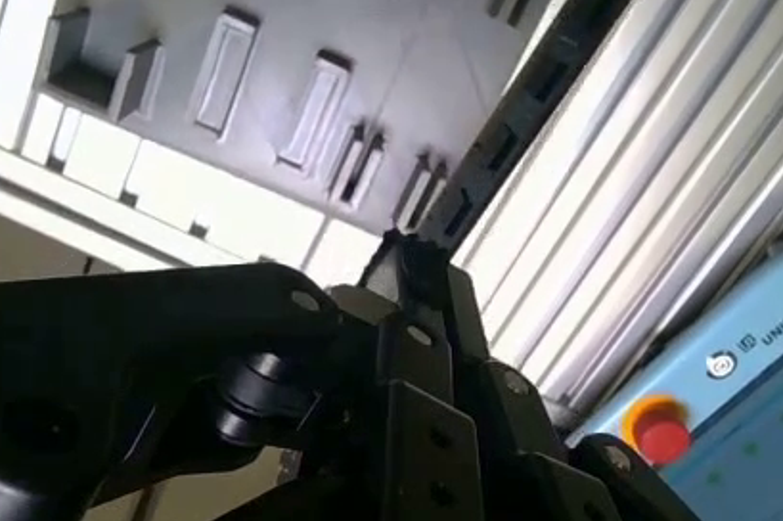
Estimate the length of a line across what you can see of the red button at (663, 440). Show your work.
Physical span: about 3.1 cm
Edge pixels: (649, 411), (674, 460)
Span in pixels = sqrt((674 - 649)^2 + (460 - 411)^2) = 55 px
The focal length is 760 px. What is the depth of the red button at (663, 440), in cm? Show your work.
Distance from the camera = focal length * physical span / span in pixels = 760 * 3.1 / 55 = 42.8 cm
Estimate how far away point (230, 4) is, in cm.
34.8
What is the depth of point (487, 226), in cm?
40.9
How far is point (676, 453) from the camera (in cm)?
40.9
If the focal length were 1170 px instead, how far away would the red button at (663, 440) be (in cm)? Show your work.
Distance from the camera = focal length * physical span / span in pixels = 1170 * 3.1 / 55 = 65.9 cm
